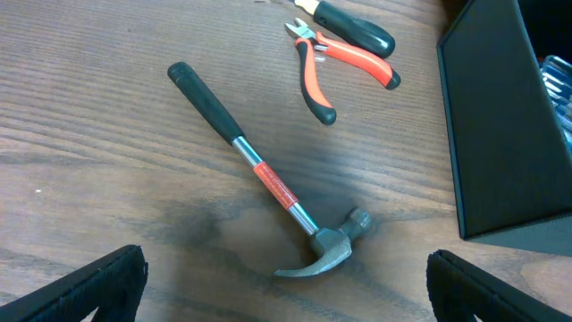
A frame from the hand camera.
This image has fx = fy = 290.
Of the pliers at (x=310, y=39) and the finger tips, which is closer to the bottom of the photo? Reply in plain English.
The finger tips are closer to the bottom edge than the pliers at (x=310, y=39).
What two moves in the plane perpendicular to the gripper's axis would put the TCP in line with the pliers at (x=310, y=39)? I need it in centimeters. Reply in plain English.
Move the gripper 1.9 centimeters right and 5.7 centimeters up.
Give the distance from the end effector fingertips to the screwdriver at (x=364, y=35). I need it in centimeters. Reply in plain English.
My estimate: 21.2 centimeters.
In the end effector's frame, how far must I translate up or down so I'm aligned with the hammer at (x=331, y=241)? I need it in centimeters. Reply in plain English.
It's 4.2 centimeters down.
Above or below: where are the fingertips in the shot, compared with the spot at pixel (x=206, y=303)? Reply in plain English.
In the shot, the fingertips are above the spot at pixel (x=206, y=303).
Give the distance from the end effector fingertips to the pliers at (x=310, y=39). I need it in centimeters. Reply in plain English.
My estimate: 20.1 centimeters.
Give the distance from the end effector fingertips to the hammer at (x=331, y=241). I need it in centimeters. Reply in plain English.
My estimate: 7.6 centimeters.
